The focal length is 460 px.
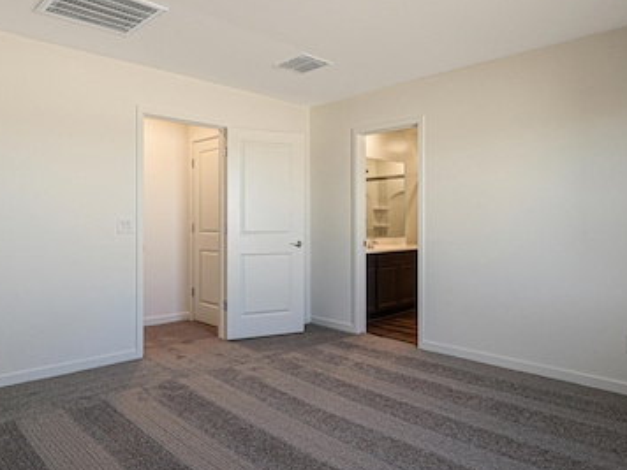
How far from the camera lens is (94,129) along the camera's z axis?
371 centimetres

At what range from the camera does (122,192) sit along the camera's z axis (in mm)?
3895

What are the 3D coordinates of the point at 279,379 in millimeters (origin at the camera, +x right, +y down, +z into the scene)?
(-262, 1086, 3535)

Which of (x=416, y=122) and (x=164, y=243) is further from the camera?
(x=164, y=243)

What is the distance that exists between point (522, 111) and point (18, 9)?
363 cm

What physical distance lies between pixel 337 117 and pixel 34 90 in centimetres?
289

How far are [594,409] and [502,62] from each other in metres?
2.65

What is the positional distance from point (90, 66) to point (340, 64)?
203 cm

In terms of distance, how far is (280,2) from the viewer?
2.76 metres

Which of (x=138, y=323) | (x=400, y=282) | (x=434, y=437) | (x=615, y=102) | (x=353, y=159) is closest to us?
(x=434, y=437)

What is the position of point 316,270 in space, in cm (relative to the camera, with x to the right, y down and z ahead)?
(3, 40, 537)

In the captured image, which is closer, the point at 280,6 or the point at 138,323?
the point at 280,6

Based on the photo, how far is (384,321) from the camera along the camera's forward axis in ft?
18.7

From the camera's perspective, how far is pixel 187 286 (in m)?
5.77

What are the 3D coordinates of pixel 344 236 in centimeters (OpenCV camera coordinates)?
(33, 1, 502)

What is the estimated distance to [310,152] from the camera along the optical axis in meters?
5.40

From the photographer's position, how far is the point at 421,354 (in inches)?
166

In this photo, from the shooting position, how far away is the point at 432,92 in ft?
13.9

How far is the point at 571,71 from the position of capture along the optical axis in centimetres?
340

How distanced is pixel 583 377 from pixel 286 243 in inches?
116

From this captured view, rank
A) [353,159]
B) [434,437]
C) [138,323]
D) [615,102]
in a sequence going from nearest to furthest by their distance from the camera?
[434,437] < [615,102] < [138,323] < [353,159]

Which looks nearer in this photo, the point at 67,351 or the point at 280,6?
the point at 280,6

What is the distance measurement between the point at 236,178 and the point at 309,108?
1371mm
